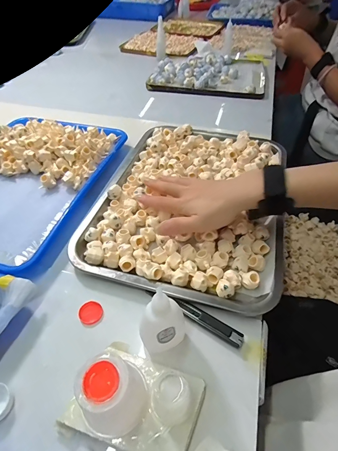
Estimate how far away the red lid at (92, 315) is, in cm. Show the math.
Edge pixels: (91, 300), (90, 326)
True size: about 2.9 cm
Size in the image = sqrt((91 - 90)^2 + (326 - 300)^2) = 26 px
Focal length: about 270 px
Depth = focal length * true size / size in the image = 270 * 2.9 / 26 = 30.1 cm
